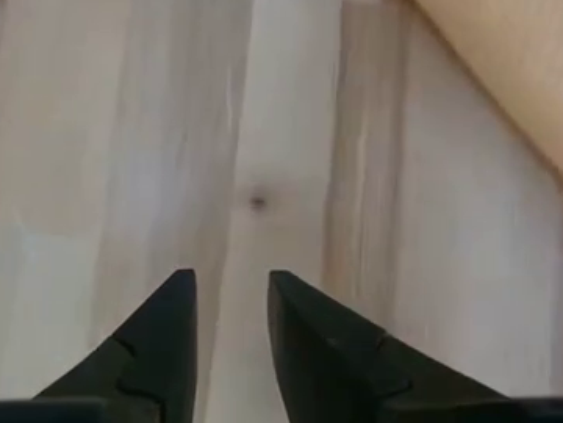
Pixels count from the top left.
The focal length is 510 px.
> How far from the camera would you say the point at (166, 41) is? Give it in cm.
17.0 cm
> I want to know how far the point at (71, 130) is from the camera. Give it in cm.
16.5 cm
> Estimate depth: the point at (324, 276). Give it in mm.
177 mm
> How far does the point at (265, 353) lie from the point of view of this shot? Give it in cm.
17.4 cm
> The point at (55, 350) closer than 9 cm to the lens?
No
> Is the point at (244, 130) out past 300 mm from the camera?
No
